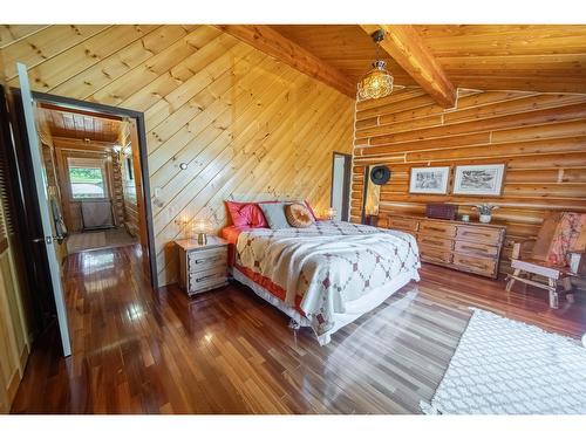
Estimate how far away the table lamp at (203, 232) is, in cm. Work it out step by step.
Edge pixels: (202, 219), (202, 246)
Real span ≈ 36.4 cm
Span in pixels = 246 - 219 = 27 px
Focal length ≈ 230 px
Distance = focal length · real span / span in pixels = 230 · 36.4 / 27 = 310.1 cm
